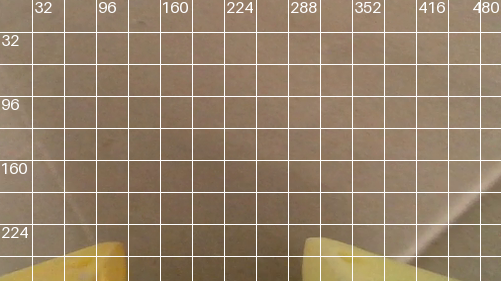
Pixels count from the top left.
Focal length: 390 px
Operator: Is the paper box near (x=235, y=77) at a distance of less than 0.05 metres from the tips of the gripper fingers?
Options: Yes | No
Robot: No
